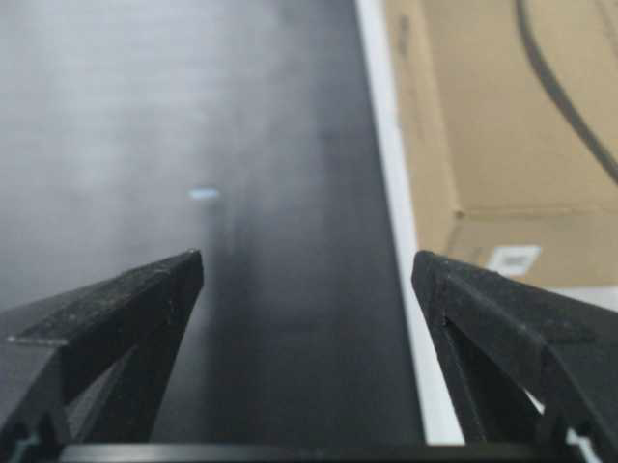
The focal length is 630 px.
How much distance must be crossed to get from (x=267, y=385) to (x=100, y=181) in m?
0.189

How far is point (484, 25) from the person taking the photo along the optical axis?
0.316m

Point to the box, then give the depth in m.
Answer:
(502, 107), 0.292 m

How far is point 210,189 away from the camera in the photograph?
1.433 feet

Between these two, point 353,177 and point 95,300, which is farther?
point 353,177

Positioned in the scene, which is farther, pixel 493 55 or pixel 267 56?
pixel 267 56

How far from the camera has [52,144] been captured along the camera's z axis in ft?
1.498

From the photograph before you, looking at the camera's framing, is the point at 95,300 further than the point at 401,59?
No

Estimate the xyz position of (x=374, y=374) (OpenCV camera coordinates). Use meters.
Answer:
(0.041, 0.079, 0.371)

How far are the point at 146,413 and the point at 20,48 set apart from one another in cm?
46.8

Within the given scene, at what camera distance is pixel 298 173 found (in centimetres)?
44.3

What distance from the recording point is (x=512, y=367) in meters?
0.096

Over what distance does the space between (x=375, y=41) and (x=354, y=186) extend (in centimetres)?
12.4

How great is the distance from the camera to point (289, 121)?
0.466 meters

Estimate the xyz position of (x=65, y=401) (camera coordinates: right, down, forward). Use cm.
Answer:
(-3.4, 2.3, 8.8)

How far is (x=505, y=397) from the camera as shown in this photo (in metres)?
0.120

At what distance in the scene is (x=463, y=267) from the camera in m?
0.133
